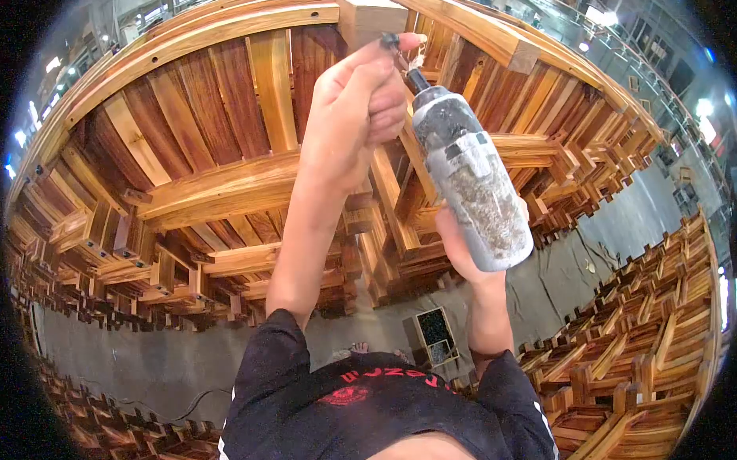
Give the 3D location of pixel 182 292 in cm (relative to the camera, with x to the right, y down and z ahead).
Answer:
(-79.5, 27.0, 78.4)

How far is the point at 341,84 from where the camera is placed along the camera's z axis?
15.8 cm

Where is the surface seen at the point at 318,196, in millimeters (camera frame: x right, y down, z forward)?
(-40, -27, 190)

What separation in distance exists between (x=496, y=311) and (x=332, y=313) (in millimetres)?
1344

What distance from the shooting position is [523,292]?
1.563 m

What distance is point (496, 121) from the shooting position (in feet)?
1.467

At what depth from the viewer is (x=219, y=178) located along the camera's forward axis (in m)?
0.371

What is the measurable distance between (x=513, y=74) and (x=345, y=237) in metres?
0.537

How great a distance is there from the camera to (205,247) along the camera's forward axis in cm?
55.9

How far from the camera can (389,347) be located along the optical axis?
1375 mm

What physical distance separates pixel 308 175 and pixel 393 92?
0.289 feet

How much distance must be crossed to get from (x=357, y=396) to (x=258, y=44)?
1.407 ft

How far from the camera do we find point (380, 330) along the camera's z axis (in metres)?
1.426

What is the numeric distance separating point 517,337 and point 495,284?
171.5 centimetres

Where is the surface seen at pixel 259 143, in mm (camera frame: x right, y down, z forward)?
(-182, -142, 355)

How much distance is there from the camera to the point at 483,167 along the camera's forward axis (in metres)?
0.125

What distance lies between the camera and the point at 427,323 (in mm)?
1407
